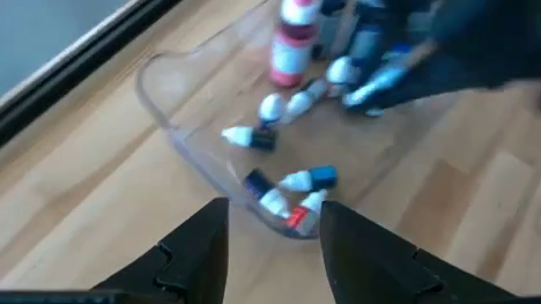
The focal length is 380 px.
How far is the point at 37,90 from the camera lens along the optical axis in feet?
1.09

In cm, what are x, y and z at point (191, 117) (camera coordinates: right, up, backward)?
(-7.7, 3.3, -35.7)

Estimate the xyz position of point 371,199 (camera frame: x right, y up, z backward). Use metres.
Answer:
(0.089, -0.042, -0.339)

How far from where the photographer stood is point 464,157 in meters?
0.37

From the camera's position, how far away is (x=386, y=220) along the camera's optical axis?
33.2 cm

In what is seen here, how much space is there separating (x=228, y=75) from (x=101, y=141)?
140 millimetres

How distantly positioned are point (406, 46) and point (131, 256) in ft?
0.85

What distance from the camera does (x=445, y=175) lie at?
359 millimetres

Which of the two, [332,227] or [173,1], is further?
[173,1]

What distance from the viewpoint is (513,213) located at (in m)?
0.35

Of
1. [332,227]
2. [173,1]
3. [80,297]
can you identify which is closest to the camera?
[80,297]

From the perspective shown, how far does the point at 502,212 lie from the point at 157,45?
1.217 feet

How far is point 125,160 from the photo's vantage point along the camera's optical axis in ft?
1.08

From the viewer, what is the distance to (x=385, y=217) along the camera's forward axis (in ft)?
1.09

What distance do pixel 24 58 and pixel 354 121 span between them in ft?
4.81

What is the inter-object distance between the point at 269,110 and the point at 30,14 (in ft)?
5.24

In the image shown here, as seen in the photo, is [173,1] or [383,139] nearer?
[383,139]

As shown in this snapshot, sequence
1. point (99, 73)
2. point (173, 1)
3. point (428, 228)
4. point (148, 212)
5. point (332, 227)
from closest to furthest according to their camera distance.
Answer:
1. point (332, 227)
2. point (148, 212)
3. point (428, 228)
4. point (99, 73)
5. point (173, 1)

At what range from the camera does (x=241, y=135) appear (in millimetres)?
345

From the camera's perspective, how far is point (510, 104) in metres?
0.41

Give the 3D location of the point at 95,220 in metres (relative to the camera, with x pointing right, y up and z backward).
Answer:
(-0.146, -0.057, -0.302)

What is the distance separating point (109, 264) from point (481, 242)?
0.31 m

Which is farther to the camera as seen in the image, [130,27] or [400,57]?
[130,27]
